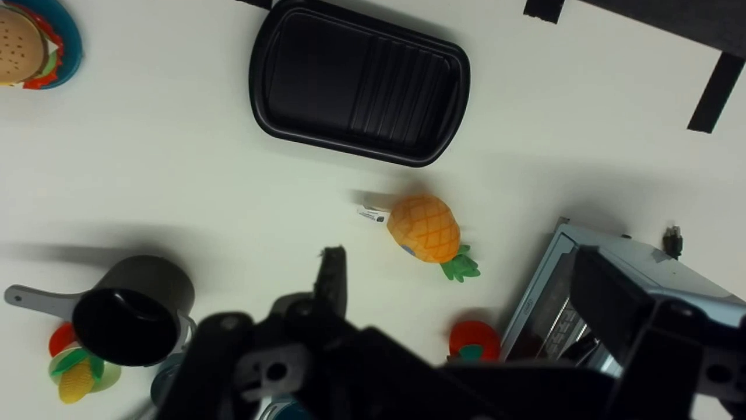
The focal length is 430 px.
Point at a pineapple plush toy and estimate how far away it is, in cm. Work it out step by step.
Location: (423, 228)
Endpoints: (410, 253), (459, 227)
Size in pixels = sqrt((459 - 410)^2 + (253 - 227)^2) = 55 px
Physical size ≈ 7.1 cm
Depth = focal length * physical size / size in pixels = 430 * 7.1 / 55 = 55.5 cm
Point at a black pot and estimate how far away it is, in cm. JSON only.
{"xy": [128, 315], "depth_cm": 56.2}
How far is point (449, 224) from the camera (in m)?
0.541
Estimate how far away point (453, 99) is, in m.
0.521
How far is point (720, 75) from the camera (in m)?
0.612
